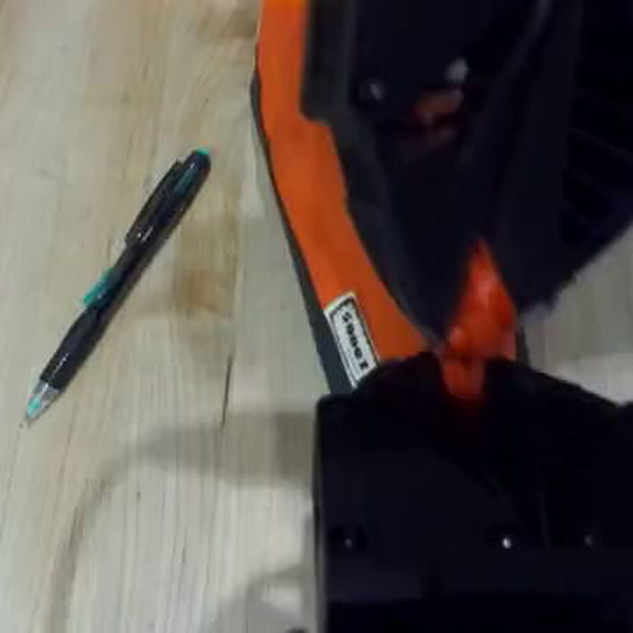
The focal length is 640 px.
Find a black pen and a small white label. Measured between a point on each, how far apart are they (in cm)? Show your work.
Black pen: pixel (174, 194), depth ≈ 30.1 cm
Small white label: pixel (341, 313), depth ≈ 22.8 cm
Offset across the image ≈ 9.4 cm
Depth offset = 30.1 - 22.8 = 7.3 cm
Straight-line distance = √(offset across the image² + depth offset²) = √(9.4² + 7.3²) = 11.9 cm
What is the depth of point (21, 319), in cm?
29.9
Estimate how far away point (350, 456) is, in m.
0.146
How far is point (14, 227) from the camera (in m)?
0.313
